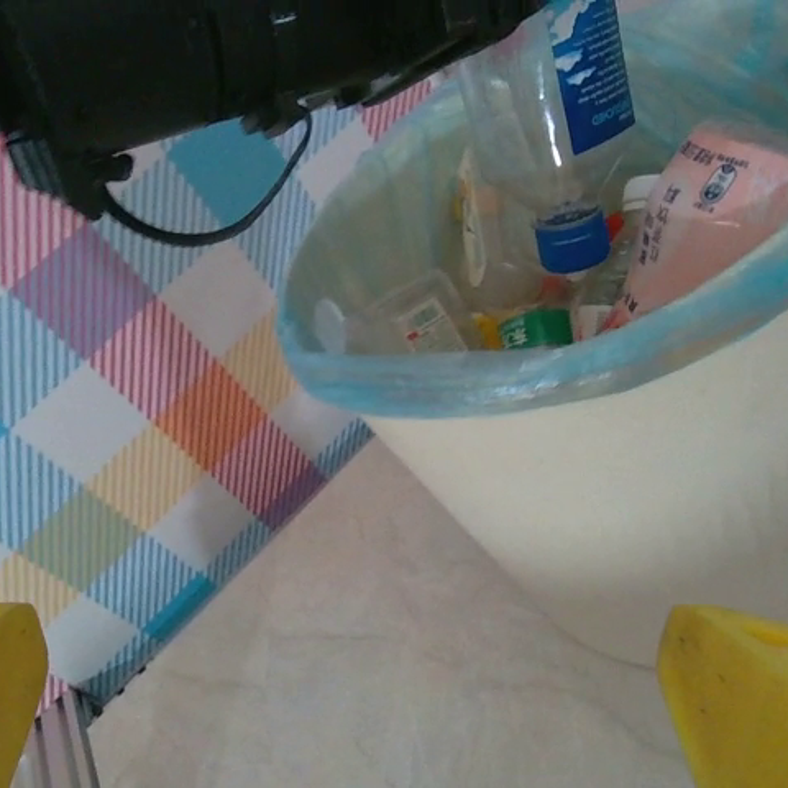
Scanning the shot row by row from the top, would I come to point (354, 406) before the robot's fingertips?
Yes.
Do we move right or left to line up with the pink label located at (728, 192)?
right
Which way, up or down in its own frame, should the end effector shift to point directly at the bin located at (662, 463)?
down
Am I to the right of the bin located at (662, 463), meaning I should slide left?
No.
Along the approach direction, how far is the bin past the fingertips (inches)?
4.6
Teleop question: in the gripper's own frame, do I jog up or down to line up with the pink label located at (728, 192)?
up
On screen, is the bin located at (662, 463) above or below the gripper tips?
Above.
